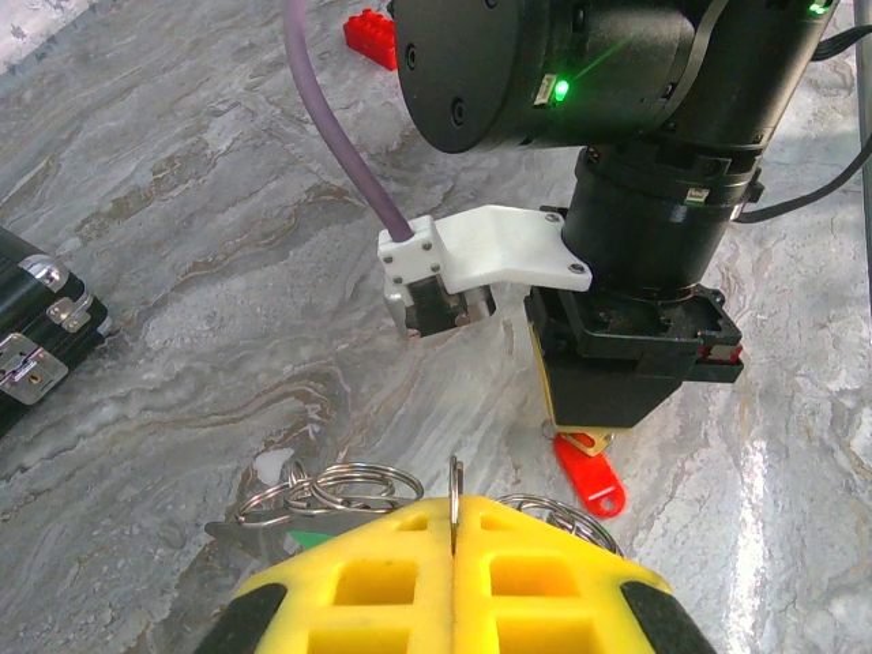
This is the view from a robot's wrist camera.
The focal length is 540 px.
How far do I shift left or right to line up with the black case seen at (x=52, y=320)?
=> 8.3in left.
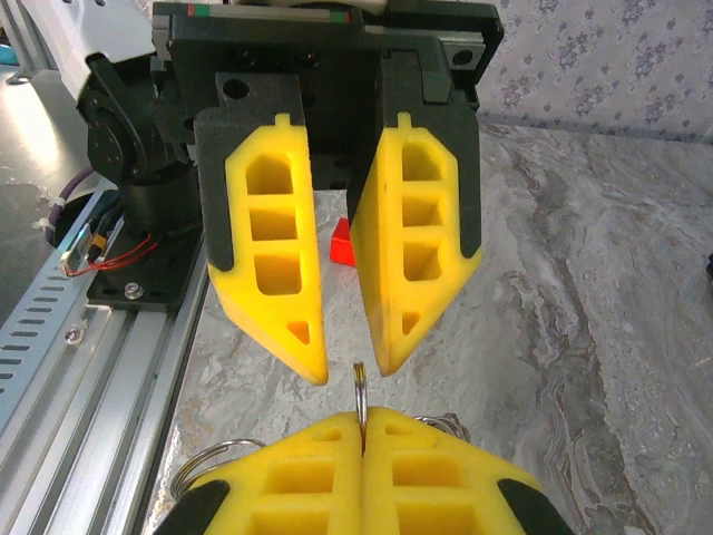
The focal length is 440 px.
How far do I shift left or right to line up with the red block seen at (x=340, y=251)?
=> 0.6in left.
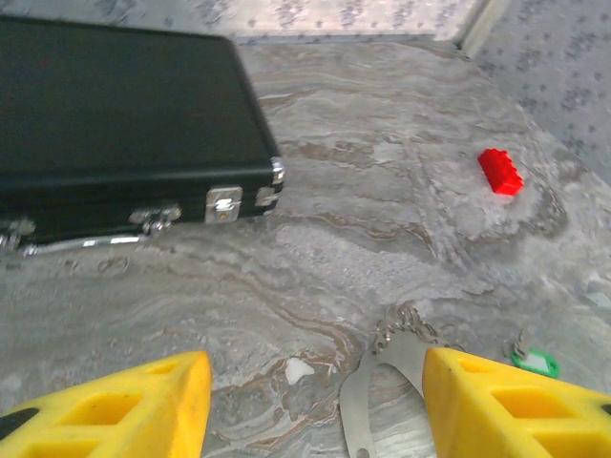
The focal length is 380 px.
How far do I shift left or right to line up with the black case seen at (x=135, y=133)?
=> 5.3in left.
